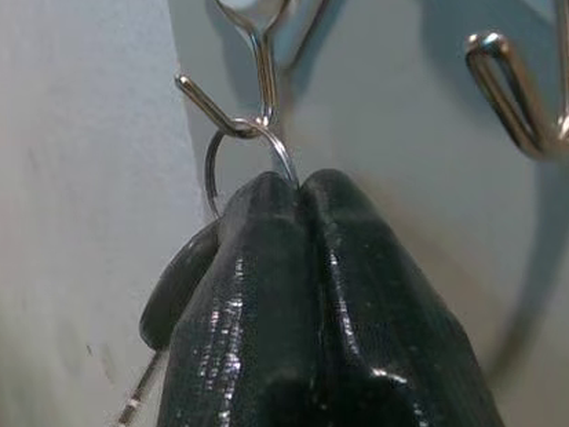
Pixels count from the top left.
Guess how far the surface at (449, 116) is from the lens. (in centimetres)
Approx. 8.2 centimetres
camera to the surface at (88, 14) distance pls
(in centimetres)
Approx. 21.0 centimetres
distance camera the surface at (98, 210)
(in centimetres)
Approx. 26.8 centimetres
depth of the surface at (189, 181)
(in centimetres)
Approx. 17.0 centimetres
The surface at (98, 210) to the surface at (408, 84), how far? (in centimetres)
Approx. 21.3 centimetres
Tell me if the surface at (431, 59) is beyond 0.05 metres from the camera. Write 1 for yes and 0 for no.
1
